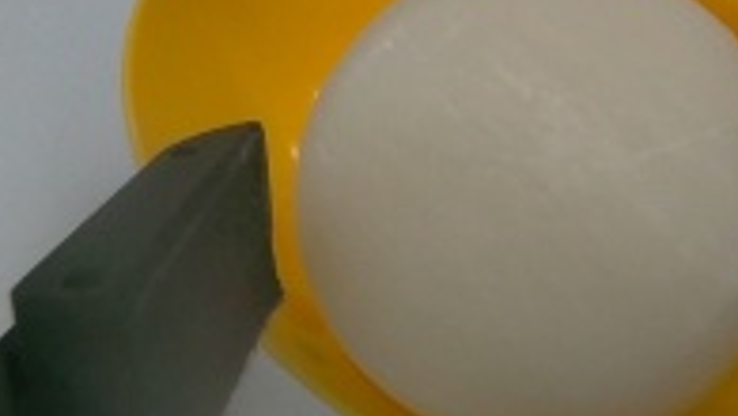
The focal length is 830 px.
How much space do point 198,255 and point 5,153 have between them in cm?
14.4

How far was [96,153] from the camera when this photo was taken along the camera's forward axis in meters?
0.198

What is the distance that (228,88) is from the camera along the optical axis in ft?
0.455

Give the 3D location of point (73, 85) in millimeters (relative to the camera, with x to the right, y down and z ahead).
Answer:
(-68, -30, 204)

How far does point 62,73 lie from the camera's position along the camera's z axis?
0.674ft

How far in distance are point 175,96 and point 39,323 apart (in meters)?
0.059

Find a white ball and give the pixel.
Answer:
(546, 190)

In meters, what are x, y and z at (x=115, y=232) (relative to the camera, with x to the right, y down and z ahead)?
(-0.022, 0.002, 0.078)

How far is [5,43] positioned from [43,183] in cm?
3.9

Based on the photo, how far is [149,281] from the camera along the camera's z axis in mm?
72

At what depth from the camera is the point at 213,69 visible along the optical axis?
139mm

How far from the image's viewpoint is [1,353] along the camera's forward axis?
7.1cm

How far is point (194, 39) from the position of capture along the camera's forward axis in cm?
13.8

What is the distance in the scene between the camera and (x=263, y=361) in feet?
0.579
